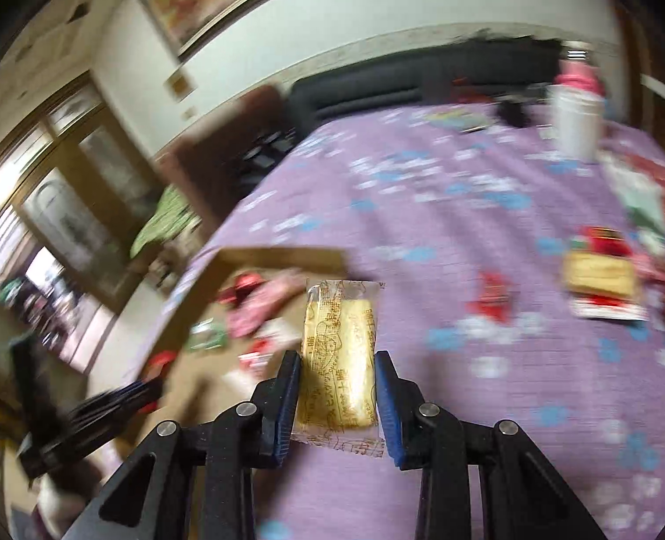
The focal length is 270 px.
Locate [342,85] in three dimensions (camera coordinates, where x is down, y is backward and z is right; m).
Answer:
(-1.040, -1.254, 0.051)

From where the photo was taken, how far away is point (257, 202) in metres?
0.464

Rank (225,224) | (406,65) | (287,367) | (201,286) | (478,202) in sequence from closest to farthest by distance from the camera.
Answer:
(287,367) < (478,202) < (201,286) < (225,224) < (406,65)

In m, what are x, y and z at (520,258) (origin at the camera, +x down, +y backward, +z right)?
(-0.014, -0.201, 0.171)

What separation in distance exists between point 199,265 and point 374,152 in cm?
35.3

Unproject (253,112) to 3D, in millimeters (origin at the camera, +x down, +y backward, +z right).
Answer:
(-961, -1389, -473)

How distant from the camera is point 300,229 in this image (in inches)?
14.20

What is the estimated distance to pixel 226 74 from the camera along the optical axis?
5.184 ft

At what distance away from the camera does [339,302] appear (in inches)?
5.47

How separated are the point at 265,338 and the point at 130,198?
327.3 cm

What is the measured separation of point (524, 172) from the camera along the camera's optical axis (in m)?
0.269

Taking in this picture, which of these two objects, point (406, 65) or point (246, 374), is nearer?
point (246, 374)

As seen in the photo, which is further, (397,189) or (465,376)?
(397,189)

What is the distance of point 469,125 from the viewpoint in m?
0.394

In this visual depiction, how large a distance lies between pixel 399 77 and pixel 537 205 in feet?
4.172

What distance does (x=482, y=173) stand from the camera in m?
0.295

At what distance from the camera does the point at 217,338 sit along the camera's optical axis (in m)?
0.266

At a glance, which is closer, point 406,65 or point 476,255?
point 476,255

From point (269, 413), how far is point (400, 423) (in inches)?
1.64

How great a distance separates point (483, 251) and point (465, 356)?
10.5cm

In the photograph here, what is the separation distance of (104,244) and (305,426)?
3.240 m

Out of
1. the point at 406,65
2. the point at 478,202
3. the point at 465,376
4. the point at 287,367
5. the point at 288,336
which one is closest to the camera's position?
the point at 287,367

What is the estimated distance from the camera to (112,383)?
5.297ft
